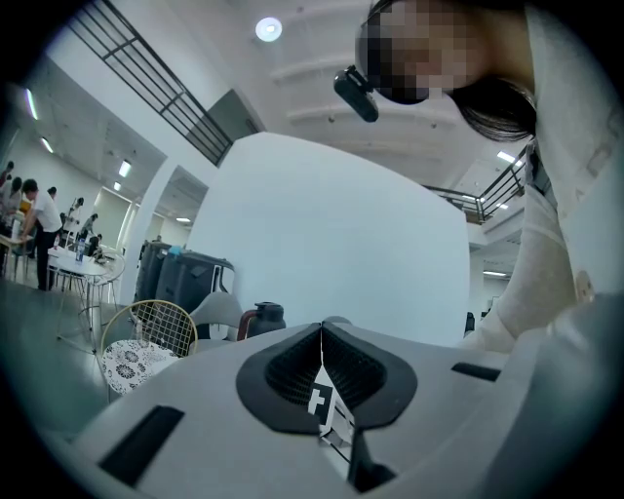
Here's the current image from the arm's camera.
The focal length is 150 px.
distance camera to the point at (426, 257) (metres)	1.24
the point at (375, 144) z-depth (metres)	3.98
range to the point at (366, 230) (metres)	1.42
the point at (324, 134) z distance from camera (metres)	4.10
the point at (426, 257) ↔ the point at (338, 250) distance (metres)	0.88
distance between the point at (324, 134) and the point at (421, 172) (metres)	3.71
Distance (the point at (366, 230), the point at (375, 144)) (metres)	4.35
